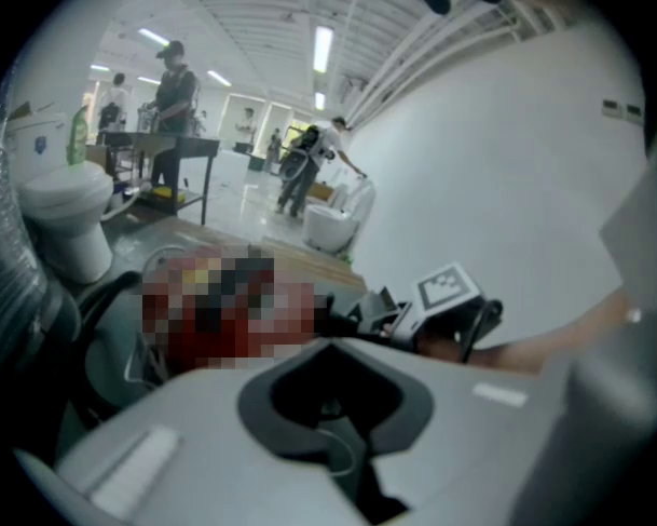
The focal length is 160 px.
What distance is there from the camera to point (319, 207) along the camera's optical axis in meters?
1.949

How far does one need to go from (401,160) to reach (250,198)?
2.400 metres

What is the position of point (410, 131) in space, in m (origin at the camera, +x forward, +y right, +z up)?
(1.313, 0.859, 1.374)

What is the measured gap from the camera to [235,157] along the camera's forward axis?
275.0 cm

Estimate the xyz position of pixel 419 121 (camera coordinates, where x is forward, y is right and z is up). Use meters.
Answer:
(1.186, 0.907, 1.409)

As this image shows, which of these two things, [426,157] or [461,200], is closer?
[461,200]

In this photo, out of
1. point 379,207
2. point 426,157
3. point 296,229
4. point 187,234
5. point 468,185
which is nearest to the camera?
point 468,185

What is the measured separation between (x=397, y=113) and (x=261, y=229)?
2.451 meters

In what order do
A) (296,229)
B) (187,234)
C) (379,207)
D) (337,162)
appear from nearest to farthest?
1. (187,234)
2. (379,207)
3. (296,229)
4. (337,162)

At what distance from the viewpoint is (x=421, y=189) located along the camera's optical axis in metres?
1.029

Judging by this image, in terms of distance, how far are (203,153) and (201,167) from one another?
2665 mm

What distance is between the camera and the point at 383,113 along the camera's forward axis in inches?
88.76

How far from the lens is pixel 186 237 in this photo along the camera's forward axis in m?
0.786

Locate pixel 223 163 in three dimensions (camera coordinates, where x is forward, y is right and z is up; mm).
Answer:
(2710, -2168, 2052)

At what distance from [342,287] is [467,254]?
730mm

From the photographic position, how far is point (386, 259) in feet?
4.006

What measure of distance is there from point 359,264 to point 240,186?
2952 millimetres

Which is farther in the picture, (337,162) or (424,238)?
(337,162)

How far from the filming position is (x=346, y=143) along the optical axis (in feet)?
15.024

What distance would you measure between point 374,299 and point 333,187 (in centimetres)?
237.0

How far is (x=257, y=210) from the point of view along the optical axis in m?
2.250

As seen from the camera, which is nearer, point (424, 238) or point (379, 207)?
point (424, 238)

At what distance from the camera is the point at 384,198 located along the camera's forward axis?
4.982ft
